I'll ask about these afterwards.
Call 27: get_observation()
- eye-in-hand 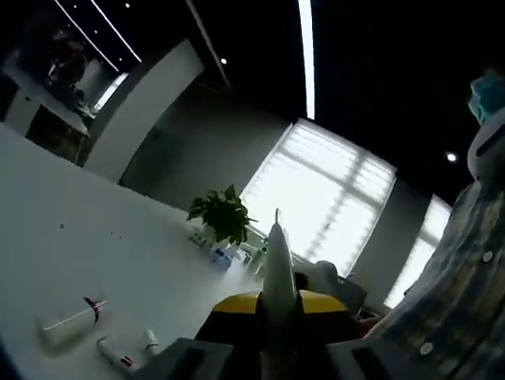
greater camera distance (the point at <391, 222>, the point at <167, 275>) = the point at <391, 222>
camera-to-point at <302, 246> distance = 7.5 ft
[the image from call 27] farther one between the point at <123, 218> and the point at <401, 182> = the point at <401, 182>
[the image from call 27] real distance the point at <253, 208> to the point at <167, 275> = 6.7 ft
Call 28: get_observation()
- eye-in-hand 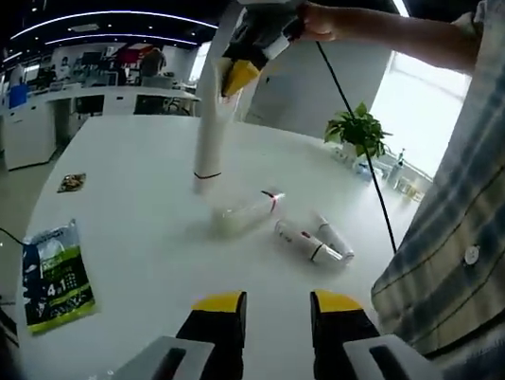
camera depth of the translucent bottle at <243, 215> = 1.0 ft
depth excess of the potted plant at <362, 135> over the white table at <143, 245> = 2.4 ft
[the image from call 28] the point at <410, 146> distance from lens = 5.8 ft
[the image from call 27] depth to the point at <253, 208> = 8.4 ft
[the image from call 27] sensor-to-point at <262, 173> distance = 8.9 ft
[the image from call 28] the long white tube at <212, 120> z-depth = 0.7 ft
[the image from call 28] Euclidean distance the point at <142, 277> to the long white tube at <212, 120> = 0.7 ft
